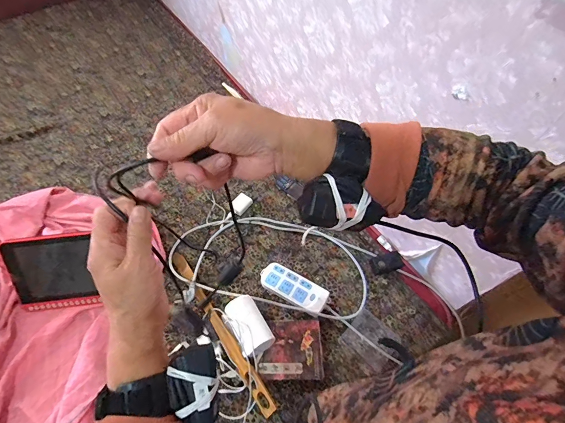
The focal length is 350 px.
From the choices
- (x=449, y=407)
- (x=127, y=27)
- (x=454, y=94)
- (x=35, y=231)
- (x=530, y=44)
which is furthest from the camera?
(x=127, y=27)

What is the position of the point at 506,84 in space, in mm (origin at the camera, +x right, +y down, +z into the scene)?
(352, -199, 550)

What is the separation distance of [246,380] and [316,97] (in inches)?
29.98

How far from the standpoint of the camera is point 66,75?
137.1cm

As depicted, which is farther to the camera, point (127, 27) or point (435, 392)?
point (127, 27)

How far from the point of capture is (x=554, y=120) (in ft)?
1.69

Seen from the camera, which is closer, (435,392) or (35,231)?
(435,392)

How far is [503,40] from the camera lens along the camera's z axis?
52.6 centimetres

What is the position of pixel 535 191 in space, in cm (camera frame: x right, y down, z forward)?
(20.6, -1.6, 28.5)

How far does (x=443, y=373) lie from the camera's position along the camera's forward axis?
0.28 m

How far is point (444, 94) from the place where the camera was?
0.65 m

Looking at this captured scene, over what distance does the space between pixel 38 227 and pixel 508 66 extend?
3.902ft

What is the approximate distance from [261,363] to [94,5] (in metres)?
1.73

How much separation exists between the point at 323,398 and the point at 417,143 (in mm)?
403

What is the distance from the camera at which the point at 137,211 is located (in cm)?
32.6

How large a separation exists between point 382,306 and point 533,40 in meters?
0.66

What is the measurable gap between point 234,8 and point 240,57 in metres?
0.16

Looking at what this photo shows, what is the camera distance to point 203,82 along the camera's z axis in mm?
1350

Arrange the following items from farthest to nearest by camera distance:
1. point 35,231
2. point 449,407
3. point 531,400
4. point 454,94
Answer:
point 35,231, point 454,94, point 449,407, point 531,400

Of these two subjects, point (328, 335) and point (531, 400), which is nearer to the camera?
point (531, 400)

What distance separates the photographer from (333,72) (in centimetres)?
88.8

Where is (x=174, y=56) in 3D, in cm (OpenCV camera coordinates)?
(-44.2, -63.4, 143.1)

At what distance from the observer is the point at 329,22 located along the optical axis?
80.7 centimetres
